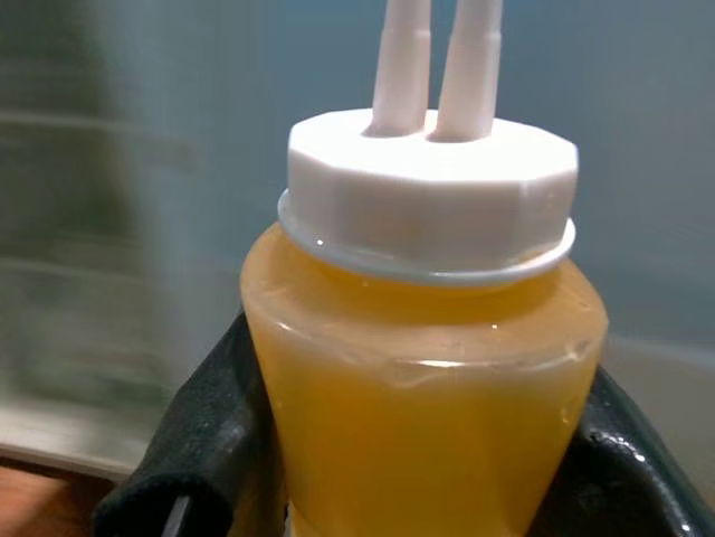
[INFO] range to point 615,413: 6 centimetres.
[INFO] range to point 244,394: 6 centimetres.
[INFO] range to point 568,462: 6 centimetres.
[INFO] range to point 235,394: 6 centimetres.
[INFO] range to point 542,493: 6 centimetres.
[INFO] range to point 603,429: 6 centimetres.
